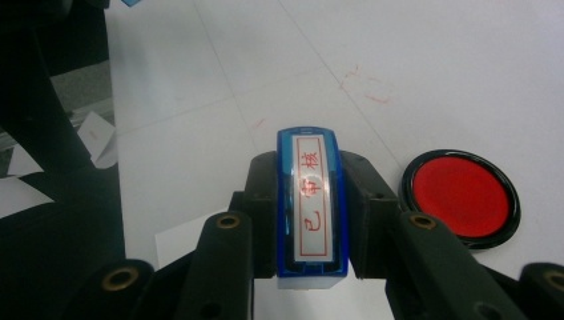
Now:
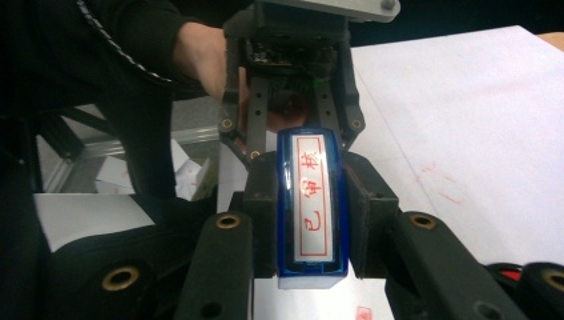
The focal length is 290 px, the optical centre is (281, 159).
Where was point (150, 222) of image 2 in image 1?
[48, 199]
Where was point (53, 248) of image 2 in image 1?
out of view
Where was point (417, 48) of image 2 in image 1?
out of view
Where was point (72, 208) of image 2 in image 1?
out of view
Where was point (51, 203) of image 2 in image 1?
out of view
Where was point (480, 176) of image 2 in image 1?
[404, 71]
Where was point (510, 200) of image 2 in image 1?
[434, 89]
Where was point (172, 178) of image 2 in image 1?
[80, 149]
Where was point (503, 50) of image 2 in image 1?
out of view
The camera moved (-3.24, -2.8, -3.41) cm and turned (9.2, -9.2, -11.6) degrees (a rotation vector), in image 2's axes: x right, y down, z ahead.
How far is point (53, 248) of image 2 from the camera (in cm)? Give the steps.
In image 1: out of view, so can't triangulate
Estimated depth ~ 25.2 cm
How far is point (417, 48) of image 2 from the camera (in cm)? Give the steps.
In image 1: out of view, so can't triangulate
Estimated depth ~ 45.1 cm
